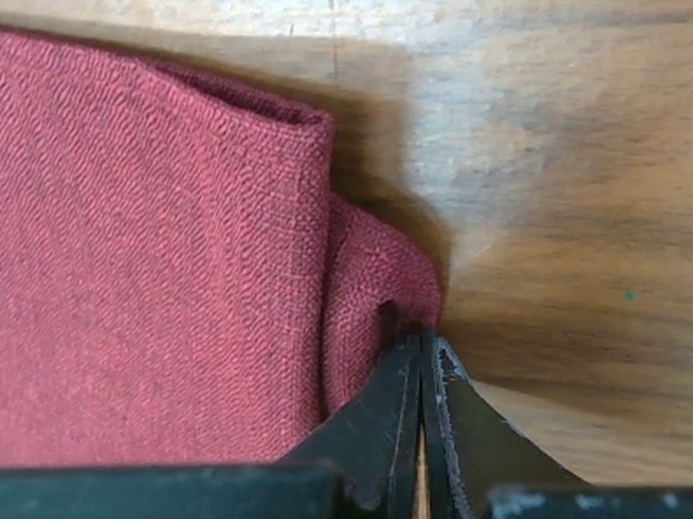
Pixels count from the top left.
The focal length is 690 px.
Operator: Does the cloth at pixel (113,267) lie left or right of the jaws? Answer in a sentence.
Robot: The side of the gripper that the cloth at pixel (113,267) is on is the left.
Operator: Tool tip moves 0.011 m along its heading. Still short of the cloth at pixel (113,267) afterwards? True or false?
Robot: True
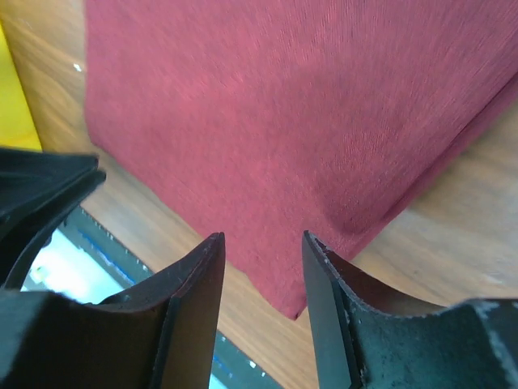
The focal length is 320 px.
Operator: Tool tip moves 0.03 m along its heading. Still short of the cloth at pixel (276,119) afterwards? True or false?
Robot: True
